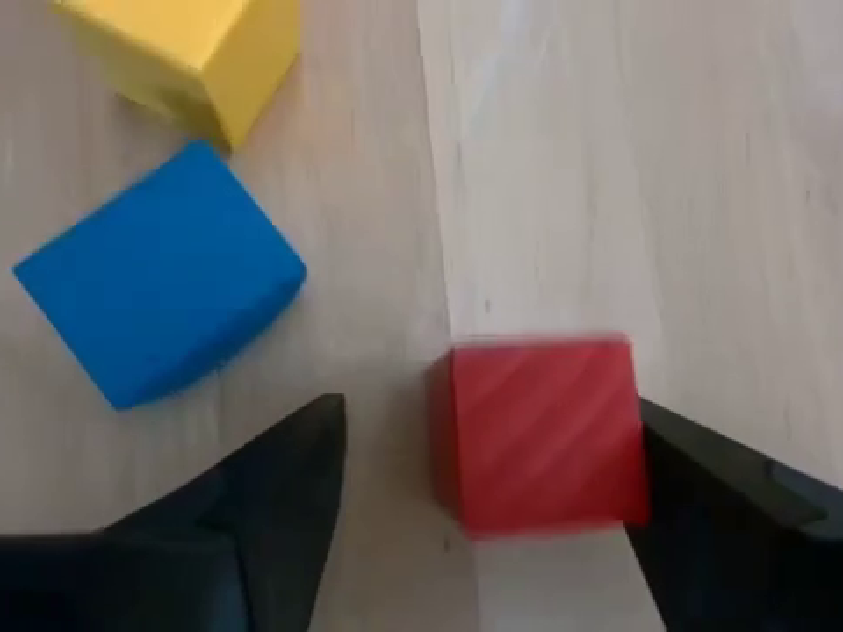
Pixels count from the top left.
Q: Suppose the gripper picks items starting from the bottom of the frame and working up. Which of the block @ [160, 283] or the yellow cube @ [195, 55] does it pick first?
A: The block.
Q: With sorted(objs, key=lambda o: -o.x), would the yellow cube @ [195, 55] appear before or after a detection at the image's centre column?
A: After.
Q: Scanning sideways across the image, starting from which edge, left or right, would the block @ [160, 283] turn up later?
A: Right.
